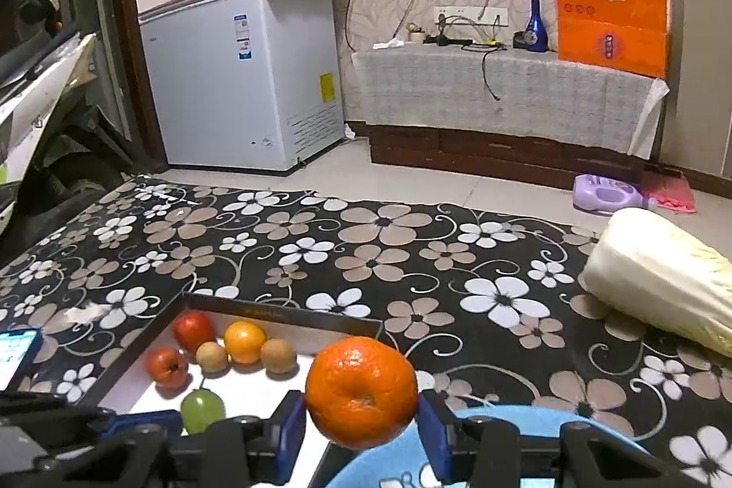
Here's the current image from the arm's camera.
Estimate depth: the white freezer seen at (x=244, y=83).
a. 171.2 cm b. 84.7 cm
a
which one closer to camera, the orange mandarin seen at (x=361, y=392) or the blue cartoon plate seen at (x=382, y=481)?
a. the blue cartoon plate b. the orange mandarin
b
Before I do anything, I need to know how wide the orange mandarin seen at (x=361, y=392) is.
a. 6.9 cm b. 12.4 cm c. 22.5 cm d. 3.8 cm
d
